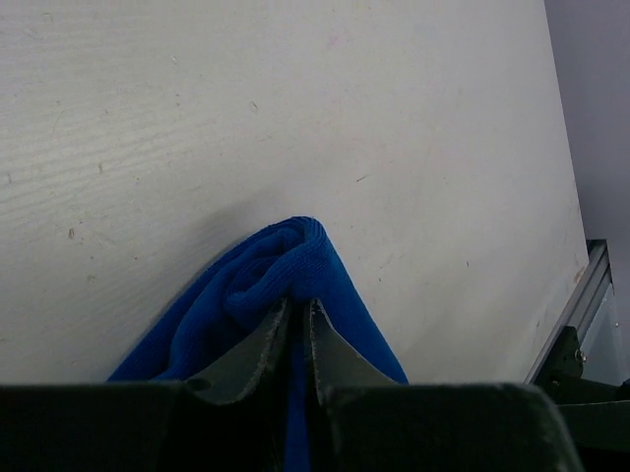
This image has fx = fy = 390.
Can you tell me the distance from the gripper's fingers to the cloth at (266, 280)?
0.7 inches
